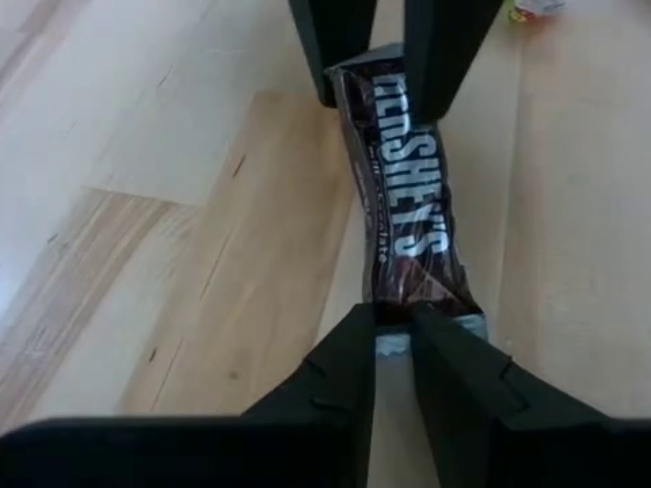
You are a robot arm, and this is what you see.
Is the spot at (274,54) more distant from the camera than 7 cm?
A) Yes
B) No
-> A
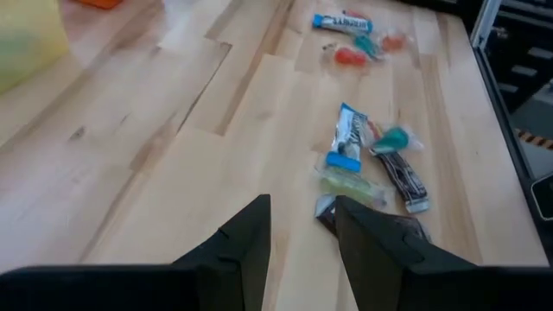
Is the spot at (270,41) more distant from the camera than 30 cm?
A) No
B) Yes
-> B
